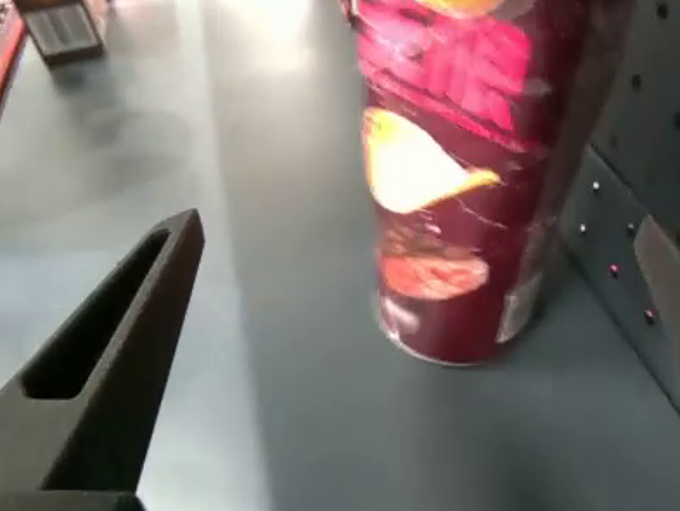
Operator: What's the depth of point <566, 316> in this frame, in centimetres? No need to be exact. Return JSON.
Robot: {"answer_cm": 26}
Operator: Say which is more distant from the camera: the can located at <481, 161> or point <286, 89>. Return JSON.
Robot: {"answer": "point <286, 89>"}
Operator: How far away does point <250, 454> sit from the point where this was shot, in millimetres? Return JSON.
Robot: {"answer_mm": 226}
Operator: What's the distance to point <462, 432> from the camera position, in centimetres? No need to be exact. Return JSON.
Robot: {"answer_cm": 22}
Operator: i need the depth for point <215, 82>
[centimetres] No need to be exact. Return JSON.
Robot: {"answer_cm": 42}
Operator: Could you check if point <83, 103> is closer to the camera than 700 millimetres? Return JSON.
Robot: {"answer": true}
